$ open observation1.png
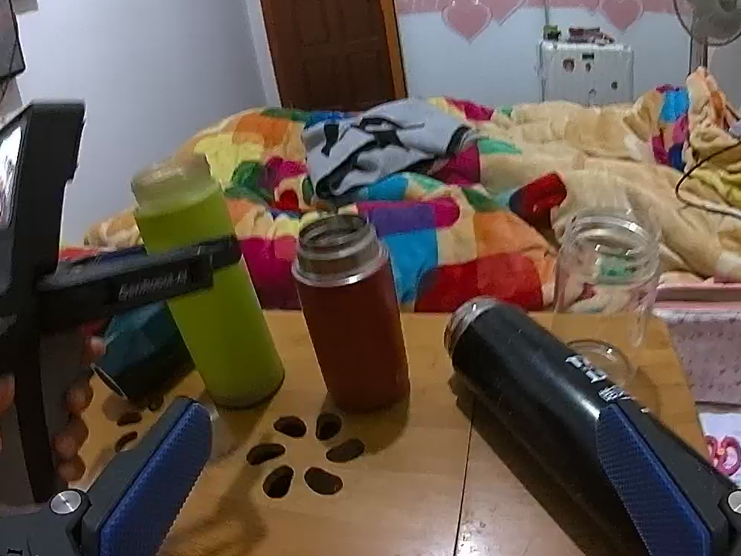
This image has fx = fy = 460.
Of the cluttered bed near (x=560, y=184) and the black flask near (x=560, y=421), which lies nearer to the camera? The black flask
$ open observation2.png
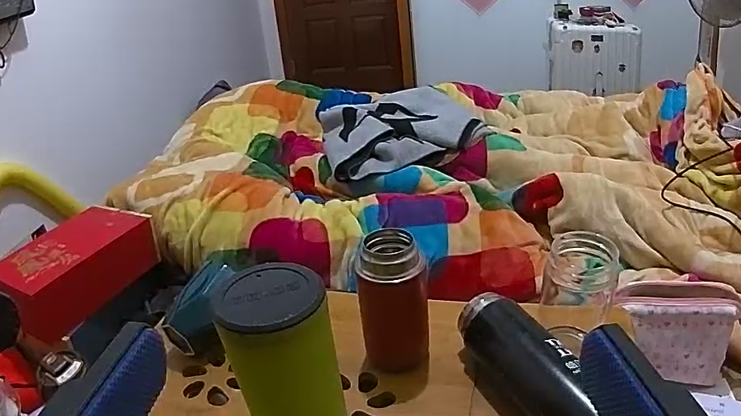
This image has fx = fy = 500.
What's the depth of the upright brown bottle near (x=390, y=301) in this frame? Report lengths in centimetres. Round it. 40 centimetres
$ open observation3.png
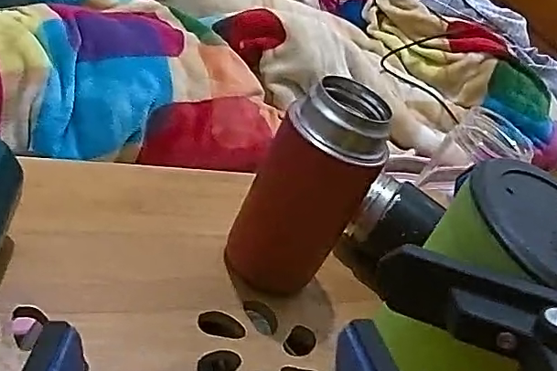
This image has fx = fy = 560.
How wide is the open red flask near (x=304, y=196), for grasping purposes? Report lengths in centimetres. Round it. 6 centimetres
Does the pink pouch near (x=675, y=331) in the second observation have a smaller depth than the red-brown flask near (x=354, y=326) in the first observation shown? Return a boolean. False
